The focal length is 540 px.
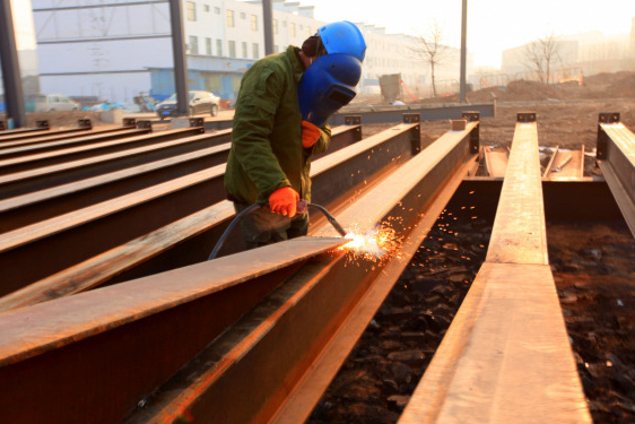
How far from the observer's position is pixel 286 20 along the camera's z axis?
2288 inches

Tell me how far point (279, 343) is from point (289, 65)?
1.45 metres

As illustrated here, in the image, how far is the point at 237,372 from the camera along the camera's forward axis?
1642mm

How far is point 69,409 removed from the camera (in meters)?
1.27

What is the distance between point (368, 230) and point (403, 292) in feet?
4.16

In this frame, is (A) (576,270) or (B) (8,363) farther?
(A) (576,270)

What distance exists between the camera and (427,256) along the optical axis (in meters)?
4.87

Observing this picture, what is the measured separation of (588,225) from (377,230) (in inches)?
128

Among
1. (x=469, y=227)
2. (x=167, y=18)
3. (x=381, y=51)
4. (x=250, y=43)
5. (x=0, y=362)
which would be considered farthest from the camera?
(x=381, y=51)

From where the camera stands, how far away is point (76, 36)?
46.3 m

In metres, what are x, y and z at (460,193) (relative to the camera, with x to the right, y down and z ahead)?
(1.49, -0.19, 5.60)

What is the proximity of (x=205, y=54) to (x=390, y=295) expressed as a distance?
4793 cm

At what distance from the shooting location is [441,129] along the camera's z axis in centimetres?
1489

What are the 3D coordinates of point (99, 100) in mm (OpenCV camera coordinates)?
(-18409, -9470, 46655)

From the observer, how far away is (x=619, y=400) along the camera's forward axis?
2584 millimetres

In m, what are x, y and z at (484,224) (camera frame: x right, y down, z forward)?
(1.70, 0.13, 5.49)

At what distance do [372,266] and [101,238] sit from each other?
1.51m

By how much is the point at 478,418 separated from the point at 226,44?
53.2 meters

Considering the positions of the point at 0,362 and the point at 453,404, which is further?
the point at 453,404

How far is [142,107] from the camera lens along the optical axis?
3936cm

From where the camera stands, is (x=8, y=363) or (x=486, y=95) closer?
(x=8, y=363)

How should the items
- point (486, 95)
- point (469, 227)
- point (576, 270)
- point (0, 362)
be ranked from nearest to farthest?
point (0, 362) → point (576, 270) → point (469, 227) → point (486, 95)

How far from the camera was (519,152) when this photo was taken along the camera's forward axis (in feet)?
17.6
